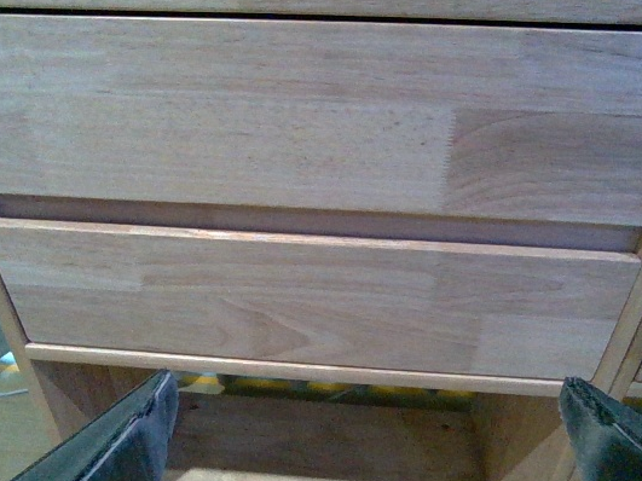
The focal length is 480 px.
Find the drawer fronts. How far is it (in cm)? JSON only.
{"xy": [300, 296], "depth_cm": 41.9}
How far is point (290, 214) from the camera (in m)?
0.388
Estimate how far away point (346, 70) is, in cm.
31.8
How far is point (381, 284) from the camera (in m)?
0.406
